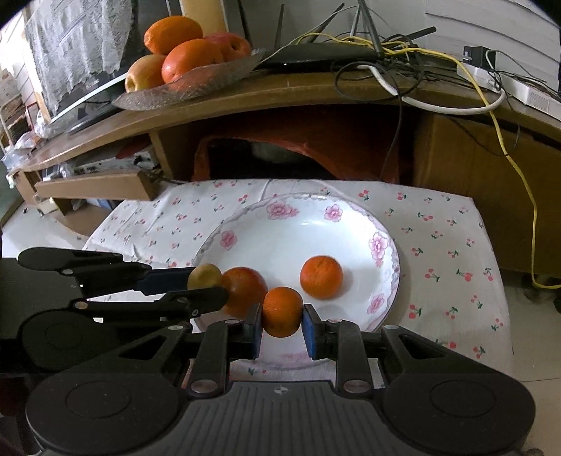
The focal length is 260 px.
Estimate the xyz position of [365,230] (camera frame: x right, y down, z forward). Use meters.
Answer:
(0.077, -0.015, 0.232)

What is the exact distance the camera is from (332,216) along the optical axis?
0.259m

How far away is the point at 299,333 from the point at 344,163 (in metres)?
0.269

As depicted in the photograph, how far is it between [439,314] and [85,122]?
0.843 metres

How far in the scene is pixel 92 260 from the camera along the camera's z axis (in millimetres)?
146

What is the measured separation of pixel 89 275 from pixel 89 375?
4.23 inches

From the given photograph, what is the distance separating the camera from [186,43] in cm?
23.5

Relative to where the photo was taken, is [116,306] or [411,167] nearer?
[116,306]

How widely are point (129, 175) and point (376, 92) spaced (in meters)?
0.377

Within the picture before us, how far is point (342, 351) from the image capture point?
0.075 metres

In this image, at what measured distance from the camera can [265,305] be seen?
5.32 inches

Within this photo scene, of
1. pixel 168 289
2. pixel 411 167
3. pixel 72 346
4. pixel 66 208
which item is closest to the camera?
pixel 72 346

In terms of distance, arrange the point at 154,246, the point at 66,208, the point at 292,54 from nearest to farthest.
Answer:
the point at 154,246, the point at 292,54, the point at 66,208

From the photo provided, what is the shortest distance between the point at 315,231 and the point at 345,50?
0.313 metres

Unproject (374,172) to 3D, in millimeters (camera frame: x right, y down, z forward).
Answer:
(152, -123, 399)

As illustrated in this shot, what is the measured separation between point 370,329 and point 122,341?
0.145 metres

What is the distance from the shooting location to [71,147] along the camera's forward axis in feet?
1.168

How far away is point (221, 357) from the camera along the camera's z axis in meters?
0.071

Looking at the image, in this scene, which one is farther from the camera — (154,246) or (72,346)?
(154,246)

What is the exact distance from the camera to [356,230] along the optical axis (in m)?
0.240

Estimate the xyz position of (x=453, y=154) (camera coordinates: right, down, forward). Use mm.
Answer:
(214, -116, 259)

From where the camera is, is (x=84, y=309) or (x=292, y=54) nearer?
(x=84, y=309)

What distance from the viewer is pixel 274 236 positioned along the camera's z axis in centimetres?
27.0
